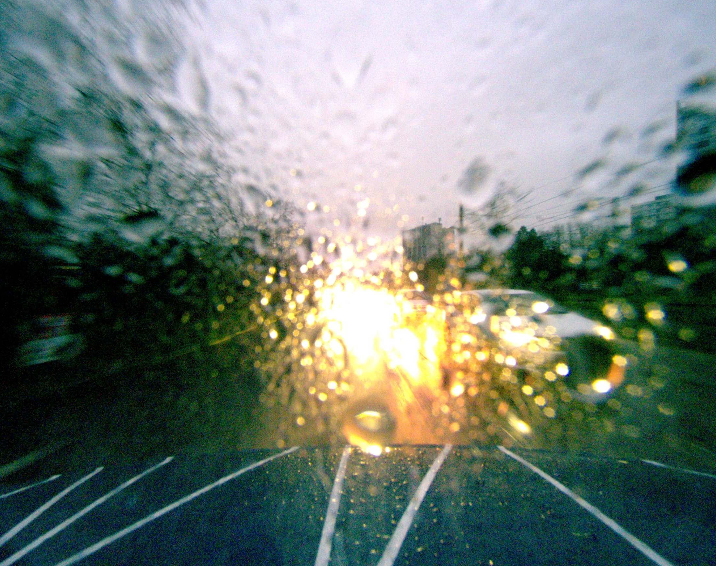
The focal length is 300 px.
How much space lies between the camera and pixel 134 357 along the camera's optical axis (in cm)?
745

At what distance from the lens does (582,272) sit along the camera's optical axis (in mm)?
49041

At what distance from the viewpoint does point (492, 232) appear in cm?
1812

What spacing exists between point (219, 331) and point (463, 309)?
10017 millimetres

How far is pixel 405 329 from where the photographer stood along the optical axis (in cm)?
1549

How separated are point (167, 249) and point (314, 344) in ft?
47.9

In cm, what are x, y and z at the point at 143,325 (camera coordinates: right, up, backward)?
(-848, -165, -1139)

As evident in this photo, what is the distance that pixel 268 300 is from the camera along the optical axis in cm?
3045

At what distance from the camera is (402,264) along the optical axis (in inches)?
1953

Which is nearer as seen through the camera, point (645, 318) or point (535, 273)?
point (645, 318)

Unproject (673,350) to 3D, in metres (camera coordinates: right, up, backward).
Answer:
(7.31, -1.58, -7.09)

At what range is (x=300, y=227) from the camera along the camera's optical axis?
28.9m

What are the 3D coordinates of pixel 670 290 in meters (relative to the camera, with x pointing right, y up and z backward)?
(35.26, -0.85, -34.79)

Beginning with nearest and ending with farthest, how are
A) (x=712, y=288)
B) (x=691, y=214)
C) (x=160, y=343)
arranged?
(x=160, y=343)
(x=691, y=214)
(x=712, y=288)

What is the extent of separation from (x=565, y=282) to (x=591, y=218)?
48.5ft

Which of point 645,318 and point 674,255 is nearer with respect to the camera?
point 645,318

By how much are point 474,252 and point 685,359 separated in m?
44.9

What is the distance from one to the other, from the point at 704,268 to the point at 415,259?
1371 inches

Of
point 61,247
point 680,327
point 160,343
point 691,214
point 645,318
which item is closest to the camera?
point 160,343

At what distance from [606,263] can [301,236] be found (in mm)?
46060

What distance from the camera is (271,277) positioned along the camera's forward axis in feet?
134

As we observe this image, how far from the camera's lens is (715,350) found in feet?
22.4

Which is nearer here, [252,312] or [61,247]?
[61,247]
